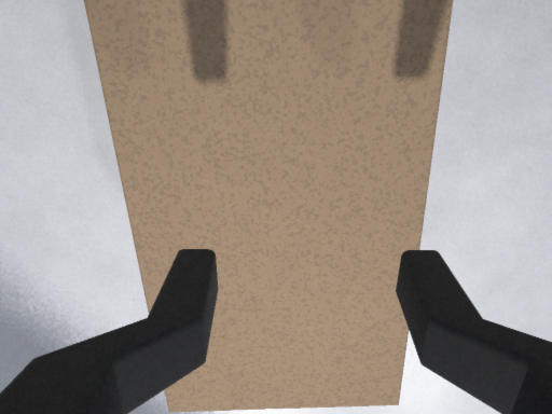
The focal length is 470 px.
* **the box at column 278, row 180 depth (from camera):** 5 in
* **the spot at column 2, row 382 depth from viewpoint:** 11 in
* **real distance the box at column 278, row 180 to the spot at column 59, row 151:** 5 in
